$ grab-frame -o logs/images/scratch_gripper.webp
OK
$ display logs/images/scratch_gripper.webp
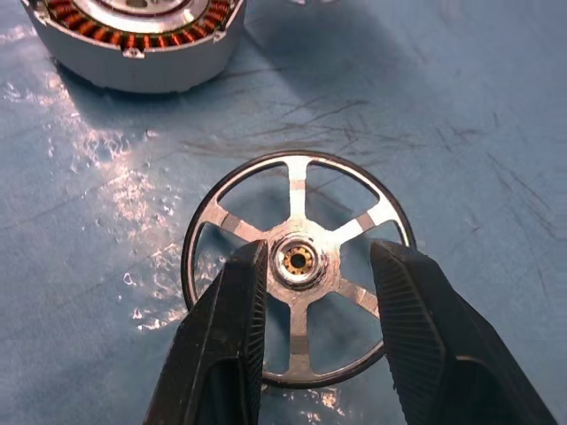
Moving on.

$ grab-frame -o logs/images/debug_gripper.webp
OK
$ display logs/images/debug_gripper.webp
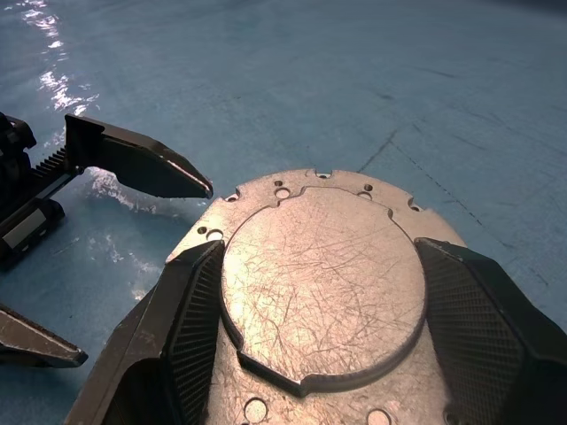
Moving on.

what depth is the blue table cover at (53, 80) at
I'd say 30 cm.

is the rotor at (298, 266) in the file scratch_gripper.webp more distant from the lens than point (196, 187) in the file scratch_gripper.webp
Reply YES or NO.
NO

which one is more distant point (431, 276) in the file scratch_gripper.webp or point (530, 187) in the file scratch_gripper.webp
It's point (530, 187) in the file scratch_gripper.webp.

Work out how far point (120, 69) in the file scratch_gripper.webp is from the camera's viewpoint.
Roughly 14 cm from the viewpoint.

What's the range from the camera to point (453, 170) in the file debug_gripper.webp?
I'd estimate 19 cm.

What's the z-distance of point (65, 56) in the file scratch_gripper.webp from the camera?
Around 14 cm.

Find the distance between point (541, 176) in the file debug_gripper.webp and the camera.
Estimated at 19 cm.

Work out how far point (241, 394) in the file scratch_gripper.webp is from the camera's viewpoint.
6 cm, roughly.

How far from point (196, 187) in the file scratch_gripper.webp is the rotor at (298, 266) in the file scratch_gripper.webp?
7 cm or so.

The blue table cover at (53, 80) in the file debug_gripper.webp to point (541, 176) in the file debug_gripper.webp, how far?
Best guess: 37 cm.

